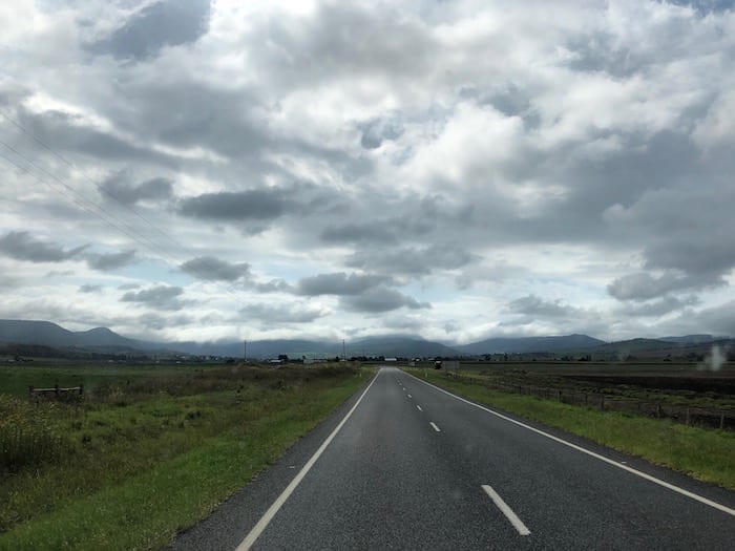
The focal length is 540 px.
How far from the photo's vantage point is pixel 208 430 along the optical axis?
19828mm

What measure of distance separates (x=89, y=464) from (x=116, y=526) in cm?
744

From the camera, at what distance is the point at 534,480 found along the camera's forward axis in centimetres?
995

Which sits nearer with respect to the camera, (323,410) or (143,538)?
(143,538)

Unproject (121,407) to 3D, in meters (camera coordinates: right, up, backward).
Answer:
(-13.86, -7.45, -30.30)

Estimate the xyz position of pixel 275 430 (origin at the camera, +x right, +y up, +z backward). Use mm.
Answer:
(-3135, -5302, -18359)

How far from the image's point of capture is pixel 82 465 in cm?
1355

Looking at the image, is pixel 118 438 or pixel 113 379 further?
pixel 113 379

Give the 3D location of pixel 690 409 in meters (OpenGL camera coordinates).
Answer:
(12.68, -5.28, -21.14)

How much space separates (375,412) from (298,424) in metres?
5.90

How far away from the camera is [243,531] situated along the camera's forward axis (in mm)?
6961

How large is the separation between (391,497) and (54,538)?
4792mm

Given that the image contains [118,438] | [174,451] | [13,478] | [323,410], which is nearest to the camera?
[13,478]

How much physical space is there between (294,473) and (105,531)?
4517 millimetres

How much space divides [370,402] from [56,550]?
26.4m

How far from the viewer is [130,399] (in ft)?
115

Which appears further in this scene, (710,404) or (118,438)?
(710,404)

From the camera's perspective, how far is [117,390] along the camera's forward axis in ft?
128

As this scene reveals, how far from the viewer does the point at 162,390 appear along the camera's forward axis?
4316 centimetres

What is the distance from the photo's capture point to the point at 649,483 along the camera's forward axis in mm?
9703

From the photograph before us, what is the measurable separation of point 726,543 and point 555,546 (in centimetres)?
198

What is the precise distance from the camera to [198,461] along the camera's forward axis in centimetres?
1260

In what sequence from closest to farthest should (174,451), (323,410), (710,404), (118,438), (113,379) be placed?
(174,451) → (118,438) → (323,410) → (710,404) → (113,379)
